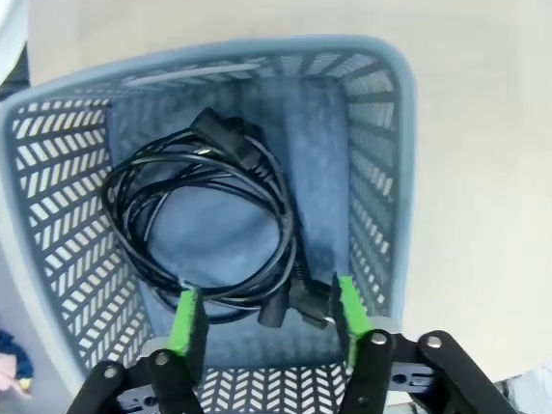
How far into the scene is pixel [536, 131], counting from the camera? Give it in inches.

10.2in.

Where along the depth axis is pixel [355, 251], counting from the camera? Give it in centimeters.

27.1cm.

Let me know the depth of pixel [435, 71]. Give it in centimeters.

24.9cm.

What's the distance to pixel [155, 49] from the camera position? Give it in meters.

0.253m.

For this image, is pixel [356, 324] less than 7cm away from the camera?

No.

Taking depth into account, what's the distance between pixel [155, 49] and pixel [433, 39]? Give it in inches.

8.8in.

